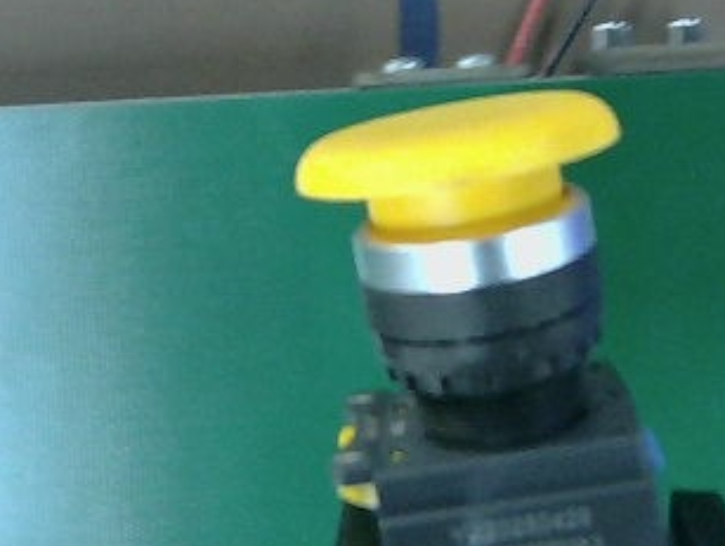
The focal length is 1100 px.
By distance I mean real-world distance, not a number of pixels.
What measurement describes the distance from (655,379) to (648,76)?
0.059 metres

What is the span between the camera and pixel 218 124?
0.209 m

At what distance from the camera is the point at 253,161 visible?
8.27 inches

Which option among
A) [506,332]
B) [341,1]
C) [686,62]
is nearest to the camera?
[506,332]

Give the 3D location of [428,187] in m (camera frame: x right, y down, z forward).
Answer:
(0.008, -0.010, 0.131)

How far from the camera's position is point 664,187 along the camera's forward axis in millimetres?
208

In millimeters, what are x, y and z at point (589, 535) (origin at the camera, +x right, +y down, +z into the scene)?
(28, 32, 135)

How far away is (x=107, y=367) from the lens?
0.718 ft

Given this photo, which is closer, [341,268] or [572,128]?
[572,128]

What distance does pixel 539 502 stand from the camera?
0.135 meters

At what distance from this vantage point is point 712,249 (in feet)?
0.687

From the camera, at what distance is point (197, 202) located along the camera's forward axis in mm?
212

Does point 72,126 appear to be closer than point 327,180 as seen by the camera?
No

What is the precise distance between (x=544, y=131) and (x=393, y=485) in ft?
0.153

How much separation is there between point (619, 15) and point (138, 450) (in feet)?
0.507

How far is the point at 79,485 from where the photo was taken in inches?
8.78

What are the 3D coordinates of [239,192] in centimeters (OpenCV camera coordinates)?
(-2.3, -1.5, 21.1)

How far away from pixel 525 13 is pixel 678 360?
0.103 metres

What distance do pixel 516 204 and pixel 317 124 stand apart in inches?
3.28

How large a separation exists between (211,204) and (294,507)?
61 millimetres

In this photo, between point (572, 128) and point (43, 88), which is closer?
point (572, 128)

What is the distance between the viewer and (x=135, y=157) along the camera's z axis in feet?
0.692

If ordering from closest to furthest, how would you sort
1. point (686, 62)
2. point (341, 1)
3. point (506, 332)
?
point (506, 332)
point (686, 62)
point (341, 1)
